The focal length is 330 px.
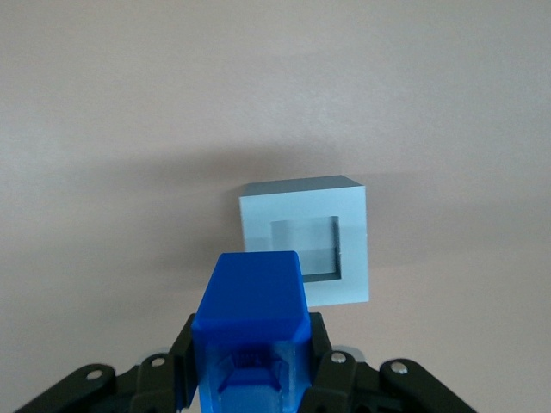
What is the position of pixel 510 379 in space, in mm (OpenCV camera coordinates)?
(253, 188, 359)

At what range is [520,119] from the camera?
309 millimetres

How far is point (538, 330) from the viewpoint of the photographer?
349mm

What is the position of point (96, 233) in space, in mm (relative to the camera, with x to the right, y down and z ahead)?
(-177, 26, 319)

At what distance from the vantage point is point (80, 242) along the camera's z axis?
32.0cm

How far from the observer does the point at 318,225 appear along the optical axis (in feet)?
0.807

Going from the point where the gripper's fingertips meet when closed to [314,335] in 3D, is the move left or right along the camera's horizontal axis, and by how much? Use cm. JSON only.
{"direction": "right", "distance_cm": 2.3}

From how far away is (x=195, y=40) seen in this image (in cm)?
29.0

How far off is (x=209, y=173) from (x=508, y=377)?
38.6 cm

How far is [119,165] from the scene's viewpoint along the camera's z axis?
30.8cm

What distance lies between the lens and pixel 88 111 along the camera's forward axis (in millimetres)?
298

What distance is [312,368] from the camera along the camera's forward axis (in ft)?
0.389

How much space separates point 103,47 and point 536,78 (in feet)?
1.285

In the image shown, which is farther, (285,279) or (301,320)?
(285,279)

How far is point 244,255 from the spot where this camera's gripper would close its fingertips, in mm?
46

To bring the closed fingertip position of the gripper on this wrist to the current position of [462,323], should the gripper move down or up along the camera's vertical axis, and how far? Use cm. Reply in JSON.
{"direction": "down", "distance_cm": 7.0}

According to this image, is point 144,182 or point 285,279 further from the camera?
point 144,182

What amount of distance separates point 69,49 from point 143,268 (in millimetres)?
209

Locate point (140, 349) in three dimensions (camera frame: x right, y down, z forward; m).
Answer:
(-0.144, 0.149, 0.343)

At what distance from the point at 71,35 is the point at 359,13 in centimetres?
25.3

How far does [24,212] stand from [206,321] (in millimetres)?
287

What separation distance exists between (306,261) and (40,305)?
28.0 centimetres

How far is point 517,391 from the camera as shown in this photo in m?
0.362

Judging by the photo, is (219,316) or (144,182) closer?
(219,316)

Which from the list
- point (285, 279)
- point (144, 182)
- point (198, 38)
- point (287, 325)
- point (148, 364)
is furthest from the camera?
point (144, 182)

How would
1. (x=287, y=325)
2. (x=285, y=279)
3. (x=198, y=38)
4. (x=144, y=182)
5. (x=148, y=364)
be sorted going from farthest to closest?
(x=144, y=182) → (x=198, y=38) → (x=285, y=279) → (x=287, y=325) → (x=148, y=364)

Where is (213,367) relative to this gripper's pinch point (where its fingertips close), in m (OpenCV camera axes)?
(-0.015, 0.008, -0.029)
